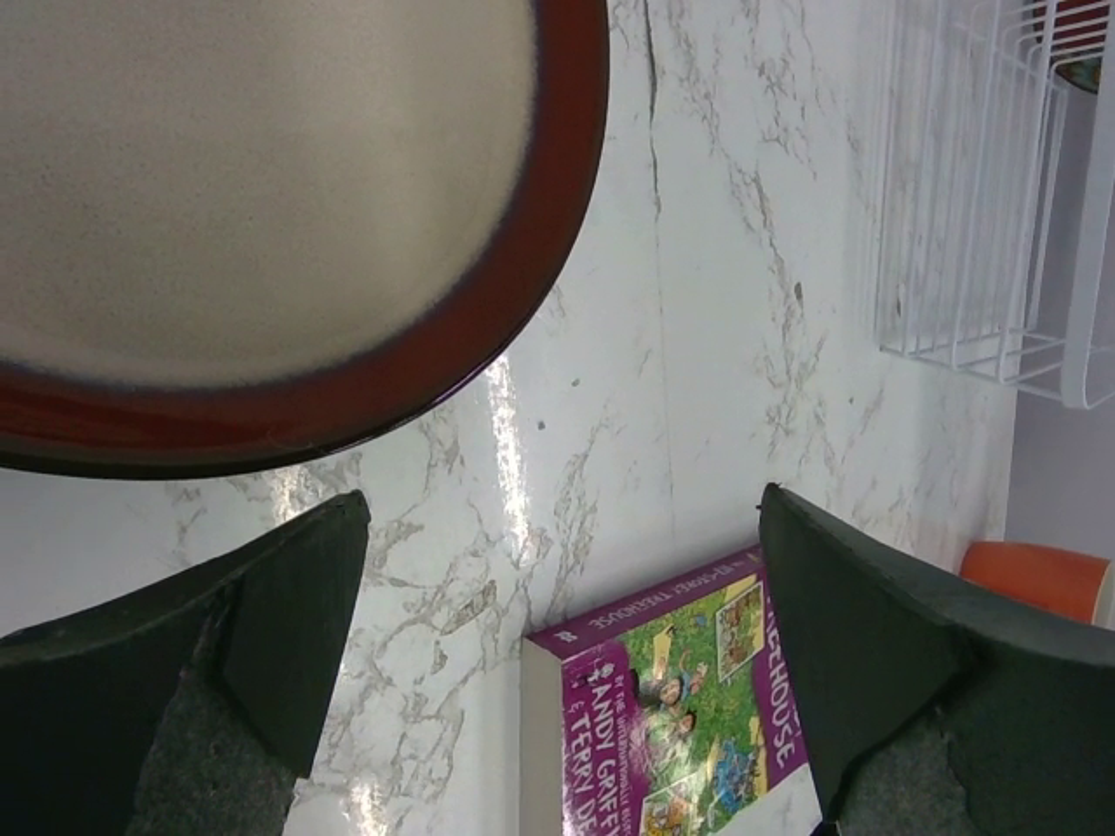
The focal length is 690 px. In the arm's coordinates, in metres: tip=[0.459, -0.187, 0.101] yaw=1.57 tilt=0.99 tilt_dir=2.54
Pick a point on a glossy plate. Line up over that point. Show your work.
Glossy plate: pixel (72, 425)
Spot straight below the gripper: (381, 455)
Gap right in the image ≈ -0.084 m
Gap up in the image ≈ 0.022 m
Image right, in the arm's axes = (cos(yaw), sin(yaw)) = (cos(1.57), sin(1.57)) = (0.001, 1.000)
Image up, in the arm's axes = (-sin(yaw), cos(yaw)) = (-1.000, 0.001)
Move = gap right × image right + gap up × image up = -0.084 × (0.001, 1.000) + 0.022 × (-1.000, 0.001) = (-0.022, -0.084) m
Target = tip + move = (0.459, -0.187) + (-0.022, -0.084) = (0.437, -0.271) m
Distance to move = √((-0.022)² + (-0.084)²) = 0.087 m
Lined up to begin with (within 0.02 m)? 0.087 ≥ 0.02, so no
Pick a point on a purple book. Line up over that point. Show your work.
Purple book: pixel (659, 713)
Spot straight below the gripper: (381, 455)
Gap right in the image ≈ 0.115 m
Gap up in the image ≈ -0.124 m
Image right, in the arm's axes = (cos(yaw), sin(yaw)) = (cos(1.57), sin(1.57)) = (0.001, 1.000)
Image up, in the arm's axes = (-sin(yaw), cos(yaw)) = (-1.000, 0.001)
Move = gap right × image right + gap up × image up = 0.115 × (0.001, 1.000) + (-0.124) × (-1.000, 0.001) = (0.124, 0.115) m
Target = tip + move = (0.459, -0.187) + (0.124, 0.115) = (0.583, -0.072) m
Distance to move = √(0.124² + 0.115²) = 0.169 m
Lined up to begin with (within 0.02 m)? 0.169 ≥ 0.02, so no
